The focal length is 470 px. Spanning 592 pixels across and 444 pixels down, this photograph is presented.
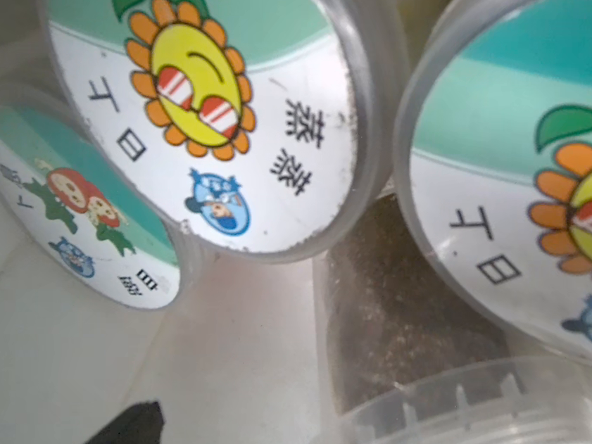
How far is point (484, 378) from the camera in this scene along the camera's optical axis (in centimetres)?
9.1

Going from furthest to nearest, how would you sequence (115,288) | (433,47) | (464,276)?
(115,288) → (464,276) → (433,47)

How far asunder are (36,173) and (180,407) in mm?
91

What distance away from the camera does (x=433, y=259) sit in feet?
0.31

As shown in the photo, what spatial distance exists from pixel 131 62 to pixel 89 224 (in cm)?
7.4

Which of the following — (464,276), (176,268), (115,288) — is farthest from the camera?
(115,288)

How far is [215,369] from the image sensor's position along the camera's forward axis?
0.655 feet

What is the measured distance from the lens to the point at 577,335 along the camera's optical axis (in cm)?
8.8

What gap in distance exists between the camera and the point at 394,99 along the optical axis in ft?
0.26

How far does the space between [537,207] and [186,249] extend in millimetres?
105

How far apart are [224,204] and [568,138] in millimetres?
74

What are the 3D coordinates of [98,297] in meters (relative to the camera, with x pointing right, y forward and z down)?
(-0.070, 0.202, 0.025)

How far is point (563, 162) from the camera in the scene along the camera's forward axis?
0.216ft

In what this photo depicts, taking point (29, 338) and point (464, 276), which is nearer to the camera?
point (464, 276)

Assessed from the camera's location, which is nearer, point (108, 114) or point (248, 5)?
point (248, 5)

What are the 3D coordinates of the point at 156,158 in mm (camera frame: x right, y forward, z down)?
(-30, 116, -14)

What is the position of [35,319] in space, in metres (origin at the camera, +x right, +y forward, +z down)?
(-0.085, 0.191, 0.029)

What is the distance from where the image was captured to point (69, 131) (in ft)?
0.46

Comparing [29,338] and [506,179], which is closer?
[506,179]

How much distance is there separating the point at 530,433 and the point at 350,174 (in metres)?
0.06

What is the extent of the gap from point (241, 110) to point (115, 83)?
0.03 m

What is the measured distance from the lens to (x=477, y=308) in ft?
0.32

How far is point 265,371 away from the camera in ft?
0.63
